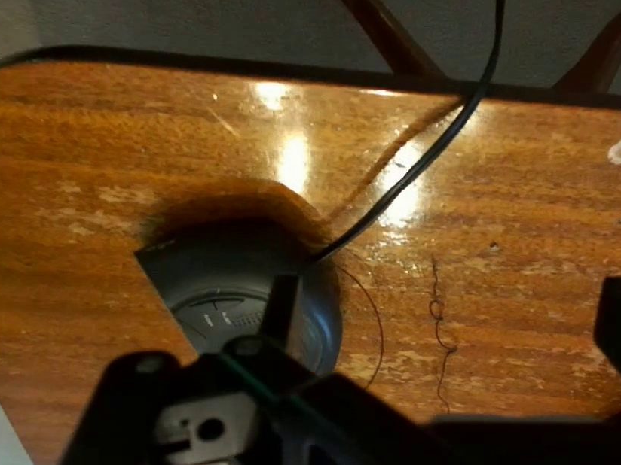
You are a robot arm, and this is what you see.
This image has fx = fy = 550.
the spot at [246, 30] distance from viewpoint (centimeters) = 100
the spot at [423, 275] / the spot at [78, 264] distance (centimeters) = 22
the spot at [423, 275] depth value (centimeters) = 35
Euclidean distance the spot at [56, 195] to the spot at [470, 238] (centimeters) = 24
Euclidean the spot at [149, 62]–the spot at [447, 105] (centimeters) = 15
